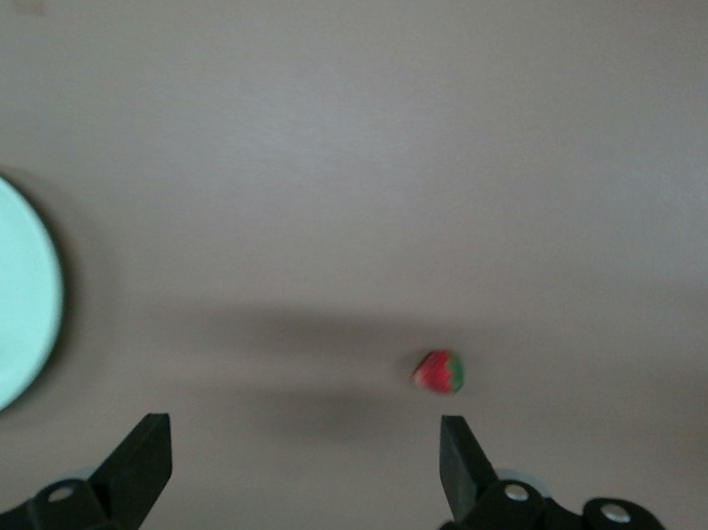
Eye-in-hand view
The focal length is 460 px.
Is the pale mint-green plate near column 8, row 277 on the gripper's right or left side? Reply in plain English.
In the photo, the pale mint-green plate near column 8, row 277 is found to the left of the gripper.
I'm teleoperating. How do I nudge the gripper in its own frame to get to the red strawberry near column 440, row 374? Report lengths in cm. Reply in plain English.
The fingertips will meet the red strawberry near column 440, row 374 after a gripper-frame move of 8.3 cm to the right, 3.5 cm down and 14.8 cm forward.
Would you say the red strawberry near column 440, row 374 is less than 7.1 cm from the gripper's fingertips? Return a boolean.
false
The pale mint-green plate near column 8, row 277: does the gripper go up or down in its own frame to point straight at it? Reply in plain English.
In the tool frame, pointing straight at the pale mint-green plate near column 8, row 277 requires the gripper to move up.
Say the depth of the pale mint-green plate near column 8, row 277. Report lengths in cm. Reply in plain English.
In camera coordinates, the pale mint-green plate near column 8, row 277 has a depth of 32.3 cm.
